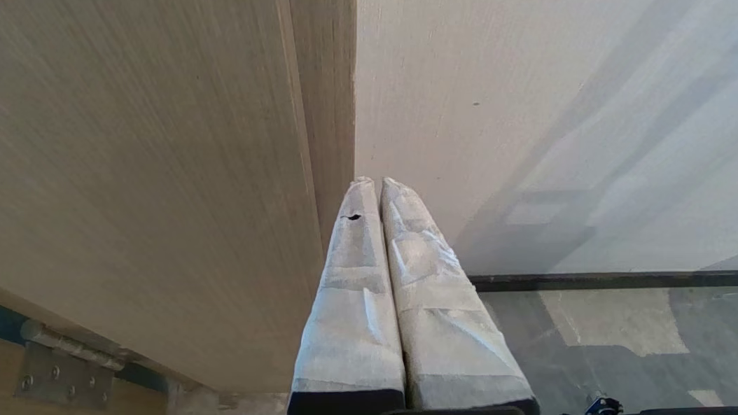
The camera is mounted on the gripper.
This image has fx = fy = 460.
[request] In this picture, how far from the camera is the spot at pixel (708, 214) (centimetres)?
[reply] 57.1 cm.
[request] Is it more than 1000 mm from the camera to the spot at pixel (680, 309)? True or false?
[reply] False.
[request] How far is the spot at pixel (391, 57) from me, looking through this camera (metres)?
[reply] 0.325 m.
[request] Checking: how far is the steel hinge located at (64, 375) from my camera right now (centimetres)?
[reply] 37.0 cm.
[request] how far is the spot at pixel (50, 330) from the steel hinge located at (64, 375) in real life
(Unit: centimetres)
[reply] 5.9 cm.
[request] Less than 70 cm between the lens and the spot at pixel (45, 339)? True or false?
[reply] True.
